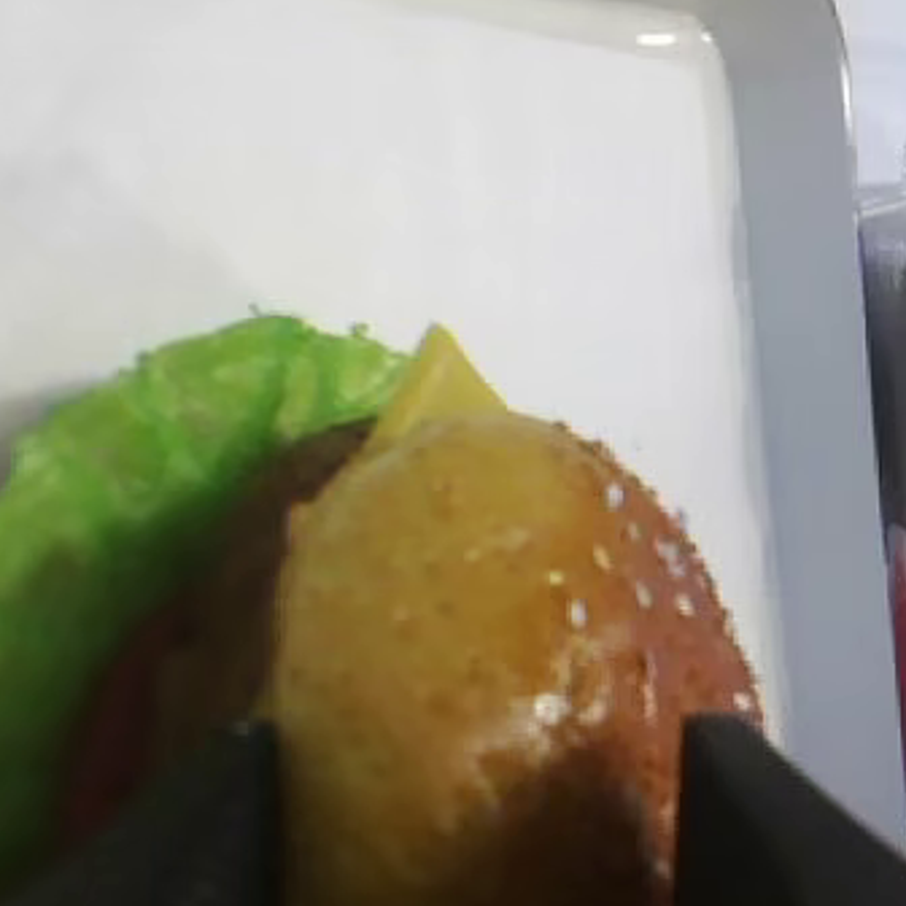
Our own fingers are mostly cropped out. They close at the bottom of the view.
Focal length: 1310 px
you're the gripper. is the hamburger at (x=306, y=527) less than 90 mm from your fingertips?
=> Yes.
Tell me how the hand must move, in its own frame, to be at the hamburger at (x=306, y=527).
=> 16 mm to the left, 29 mm up and 10 mm forward.
